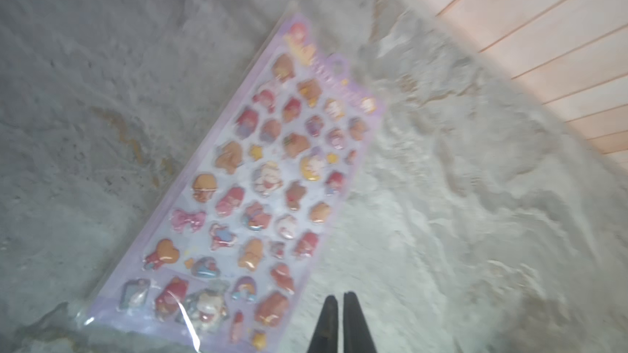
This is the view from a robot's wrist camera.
**Hey, is the purple sticker sheet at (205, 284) within 4.2 cm of your fingertips right now?**
nope

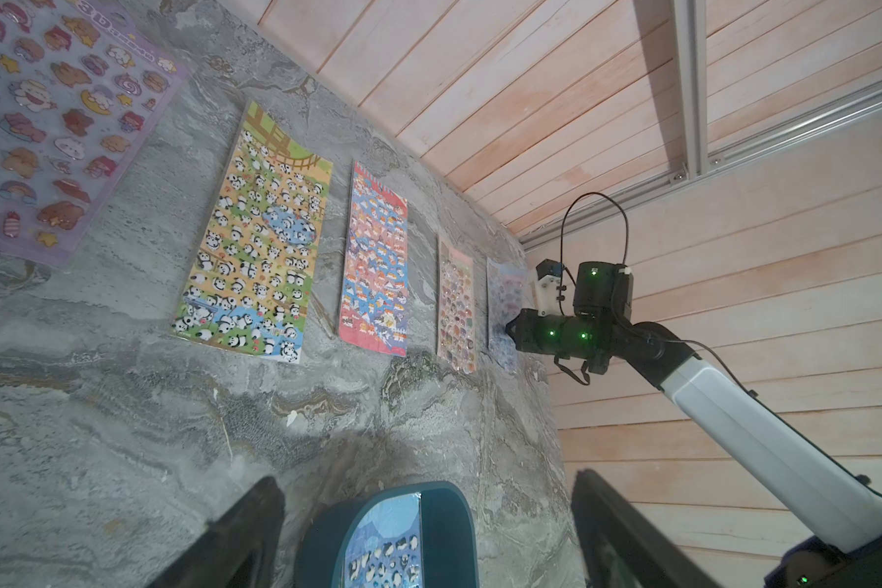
**Hey, is the sticker sheet at (70, 86) within 18 cm of your fingertips right now?**
nope

